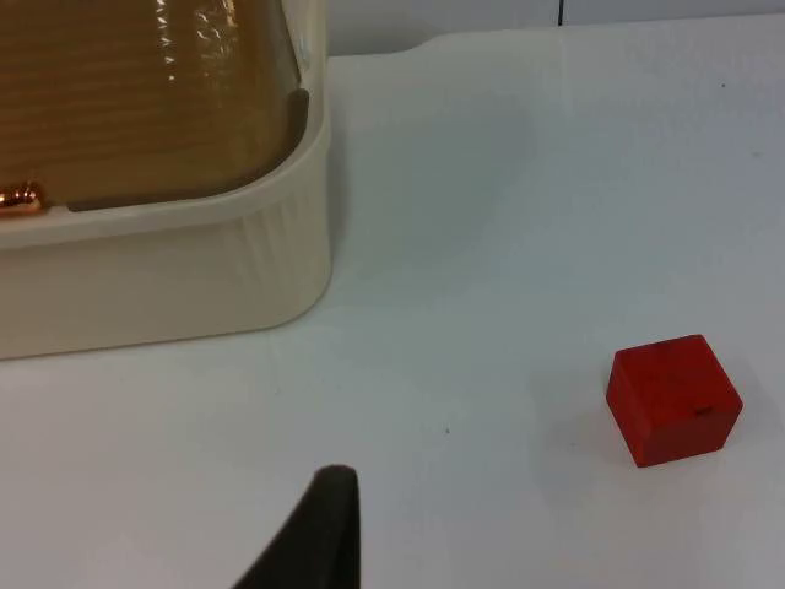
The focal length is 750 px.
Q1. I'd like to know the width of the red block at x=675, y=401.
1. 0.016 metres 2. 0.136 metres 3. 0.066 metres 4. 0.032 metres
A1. 3

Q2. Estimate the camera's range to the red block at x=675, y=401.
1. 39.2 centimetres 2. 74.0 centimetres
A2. 1

